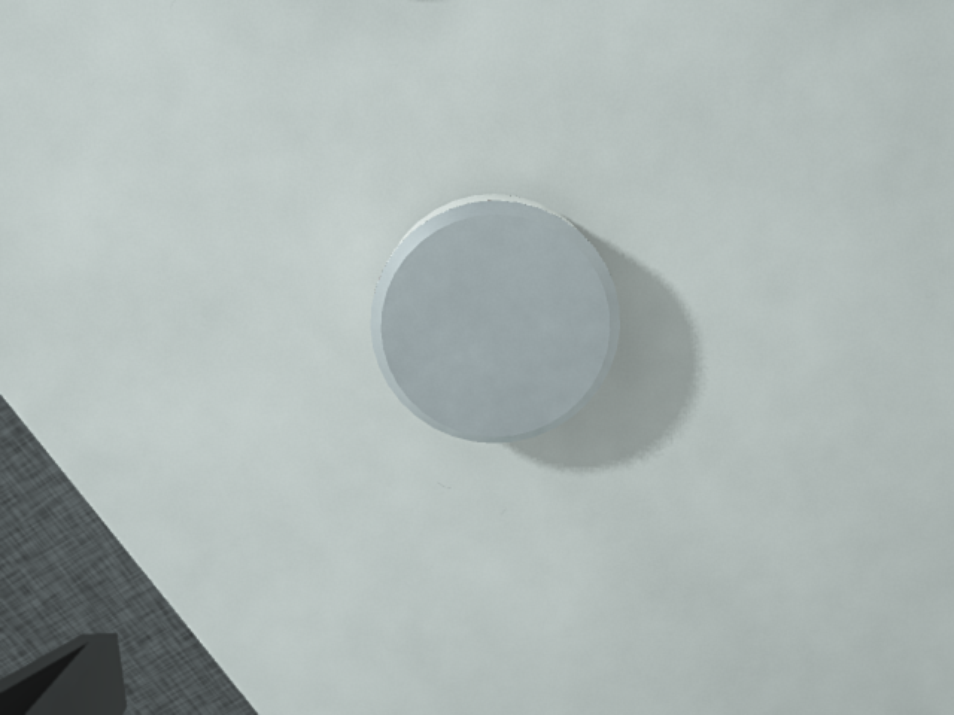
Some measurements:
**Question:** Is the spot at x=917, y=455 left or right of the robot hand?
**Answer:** Right.

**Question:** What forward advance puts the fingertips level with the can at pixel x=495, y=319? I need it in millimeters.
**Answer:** That'd be 190 mm.

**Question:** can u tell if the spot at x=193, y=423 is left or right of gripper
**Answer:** Left for the spot at x=193, y=423.

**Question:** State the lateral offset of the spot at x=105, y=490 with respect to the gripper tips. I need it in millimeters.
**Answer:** Close to 161 mm to the left.

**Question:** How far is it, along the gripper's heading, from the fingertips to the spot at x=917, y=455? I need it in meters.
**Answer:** The spot at x=917, y=455 is 0.228 m ahead.

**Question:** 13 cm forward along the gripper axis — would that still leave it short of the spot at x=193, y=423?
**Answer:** Yes.

